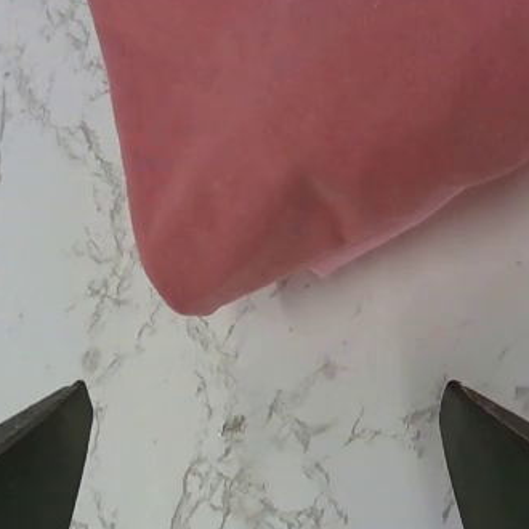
(1) Is the coral cloth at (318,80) further left than the gripper is?
Solution: No.
(2) Along the gripper's forward direction, how far do the fingertips have left to the coral cloth?
Solution: 100 millimeters.
